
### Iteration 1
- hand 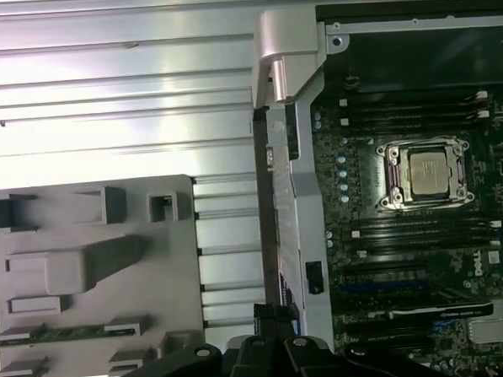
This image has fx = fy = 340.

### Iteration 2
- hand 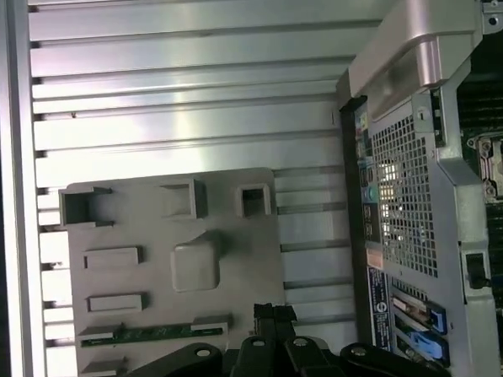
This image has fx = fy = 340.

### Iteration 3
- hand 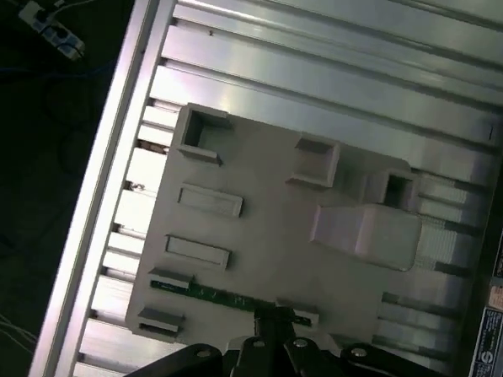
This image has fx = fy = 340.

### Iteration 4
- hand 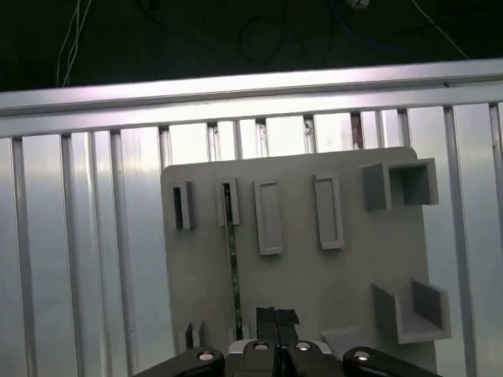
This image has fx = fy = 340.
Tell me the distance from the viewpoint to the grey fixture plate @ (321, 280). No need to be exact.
The camera is 265 mm from the grey fixture plate @ (321, 280).
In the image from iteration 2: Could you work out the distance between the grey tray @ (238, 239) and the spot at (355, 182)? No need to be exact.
Around 133 mm, point to point.
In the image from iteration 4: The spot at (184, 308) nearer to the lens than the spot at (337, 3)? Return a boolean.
True
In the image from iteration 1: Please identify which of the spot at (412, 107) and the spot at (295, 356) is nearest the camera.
The nearer one is the spot at (295, 356).
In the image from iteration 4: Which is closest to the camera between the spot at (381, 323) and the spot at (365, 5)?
It looks like the spot at (381, 323) is nearer.
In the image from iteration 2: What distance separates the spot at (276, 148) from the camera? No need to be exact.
The camera is 358 mm from the spot at (276, 148).
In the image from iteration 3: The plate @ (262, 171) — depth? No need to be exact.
The plate @ (262, 171) sits about 300 mm away.
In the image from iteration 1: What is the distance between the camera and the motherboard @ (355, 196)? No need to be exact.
The camera is 354 mm from the motherboard @ (355, 196).
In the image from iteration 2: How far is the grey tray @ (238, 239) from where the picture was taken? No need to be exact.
It's roughly 347 mm from the lens.
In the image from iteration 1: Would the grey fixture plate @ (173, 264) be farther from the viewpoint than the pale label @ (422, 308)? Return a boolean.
True
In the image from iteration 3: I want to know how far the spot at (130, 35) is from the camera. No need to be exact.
I'd estimate 311 mm.
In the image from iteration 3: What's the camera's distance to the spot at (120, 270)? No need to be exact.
I'd say 301 mm.
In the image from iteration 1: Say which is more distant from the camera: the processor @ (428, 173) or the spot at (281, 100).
The processor @ (428, 173) sits farther back.
